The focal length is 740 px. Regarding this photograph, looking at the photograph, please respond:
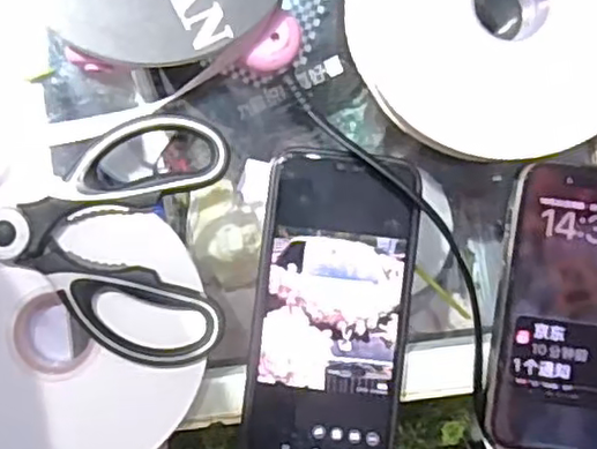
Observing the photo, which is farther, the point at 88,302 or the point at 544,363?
the point at 544,363

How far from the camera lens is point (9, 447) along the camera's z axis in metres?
0.349

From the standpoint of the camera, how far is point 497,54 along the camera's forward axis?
0.374 m

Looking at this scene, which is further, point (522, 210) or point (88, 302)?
point (522, 210)

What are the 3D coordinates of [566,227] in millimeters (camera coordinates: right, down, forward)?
(134, 1, 391)

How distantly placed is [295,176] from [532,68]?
0.419 ft

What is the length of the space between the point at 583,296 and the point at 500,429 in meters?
0.079

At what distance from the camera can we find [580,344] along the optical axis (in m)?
0.393

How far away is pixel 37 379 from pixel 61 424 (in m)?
0.025

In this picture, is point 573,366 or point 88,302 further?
point 573,366

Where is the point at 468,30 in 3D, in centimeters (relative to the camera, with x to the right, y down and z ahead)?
(8.4, -9.7, 37.2)

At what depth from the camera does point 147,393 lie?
1.168ft

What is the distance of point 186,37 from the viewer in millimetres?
338

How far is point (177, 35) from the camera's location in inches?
13.33

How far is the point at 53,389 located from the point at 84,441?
0.029 m

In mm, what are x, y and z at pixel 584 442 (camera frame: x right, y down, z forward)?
(142, 109, 398)

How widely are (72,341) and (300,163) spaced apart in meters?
0.149

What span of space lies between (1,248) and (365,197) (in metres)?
0.180

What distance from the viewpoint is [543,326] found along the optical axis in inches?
15.44

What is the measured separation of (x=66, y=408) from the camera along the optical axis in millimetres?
352

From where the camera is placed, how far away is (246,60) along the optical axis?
0.361 m
